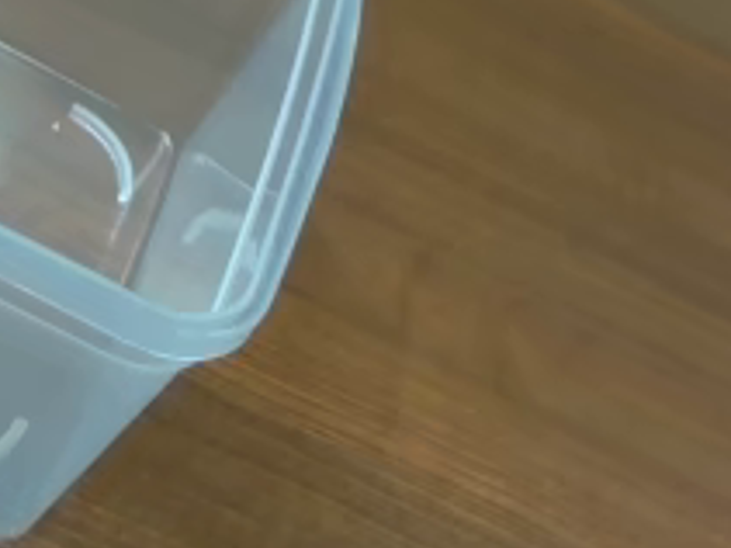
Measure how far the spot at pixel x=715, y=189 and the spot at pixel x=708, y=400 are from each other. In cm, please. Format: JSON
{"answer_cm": 14.6}
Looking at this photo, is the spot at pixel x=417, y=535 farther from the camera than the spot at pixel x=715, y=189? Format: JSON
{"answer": false}
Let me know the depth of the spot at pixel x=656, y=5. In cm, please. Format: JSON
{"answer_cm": 64.5}
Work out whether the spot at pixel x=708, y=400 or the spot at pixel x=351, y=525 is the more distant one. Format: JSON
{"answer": "spot at pixel x=708, y=400"}
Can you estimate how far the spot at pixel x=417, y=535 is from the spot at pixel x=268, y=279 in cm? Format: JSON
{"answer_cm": 14.7}
